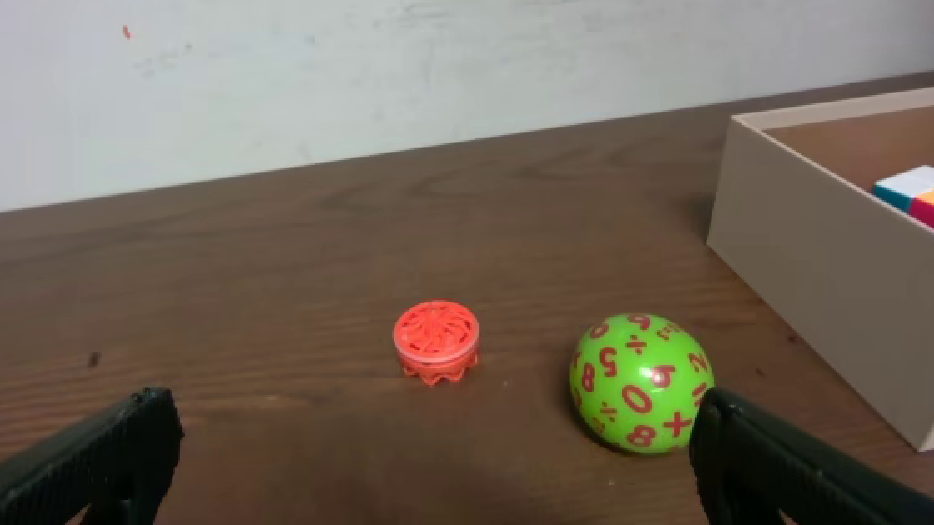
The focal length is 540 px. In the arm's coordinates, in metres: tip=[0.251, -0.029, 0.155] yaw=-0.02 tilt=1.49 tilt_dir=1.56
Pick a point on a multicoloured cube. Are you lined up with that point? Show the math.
Multicoloured cube: at (916, 190)
Spot straight below the gripper: below the image
Offset right in the image ≈ 0.272 m
Offset up in the image ≈ 0.212 m
Image right, in the arm's axes = (cos(yaw), sin(yaw)) = (cos(-0.02), sin(-0.02)) = (1.000, -0.020)
Image up, in the arm's axes = (-sin(yaw), cos(yaw)) = (0.020, 1.000)
Move = offset right * image right + offset up * image up = 0.272 * (1.000, -0.020) + 0.212 * (0.020, 1.000) = (0.276, 0.207) m
Target = tip + move = (0.251, -0.029) + (0.276, 0.207) = (0.527, 0.178) m
Distance to move = sqrt(0.276^2 + 0.207^2) = 0.345 m
Lined up (within 0.02 m)? 0.345 >= 0.02, so no
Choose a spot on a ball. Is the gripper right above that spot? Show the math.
Ball: at (642, 375)
Spot straight below the gripper: below the image
Offset right in the image ≈ 0.084 m
Offset up in the image ≈ 0.105 m
Image right, in the arm's axes = (cos(yaw), sin(yaw)) = (cos(-0.02), sin(-0.02)) = (1.000, -0.020)
Image up, in the arm's axes = (-sin(yaw), cos(yaw)) = (0.020, 1.000)
Move = offset right * image right + offset up * image up = 0.084 * (1.000, -0.020) + 0.105 * (0.020, 1.000) = (0.086, 0.103) m
Target = tip + move = (0.251, -0.029) + (0.086, 0.103) = (0.337, 0.074) m
Distance to move = sqrt(0.086^2 + 0.103^2) = 0.134 m
Lined up (within 0.02 m)? 0.134 >= 0.02, so no
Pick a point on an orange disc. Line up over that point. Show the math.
Orange disc: at (434, 332)
Spot straight below the gripper: below the image
Offset right in the image ≈ -0.010 m
Offset up in the image ≈ 0.180 m
Image right, in the arm's axes = (cos(yaw), sin(yaw)) = (cos(-0.02), sin(-0.02)) = (1.000, -0.020)
Image up, in the arm's axes = (-sin(yaw), cos(yaw)) = (0.020, 1.000)
Move = offset right * image right + offset up * image up = -0.010 * (1.000, -0.020) + 0.180 * (0.020, 1.000) = (-0.006, 0.180) m
Target = tip + move = (0.251, -0.029) + (-0.006, 0.180) = (0.245, 0.151) m
Distance to move = sqrt((-0.006)^2 + 0.180^2) = 0.180 m
Lined up already (within 0.02 m)? 0.180 >= 0.02, so no
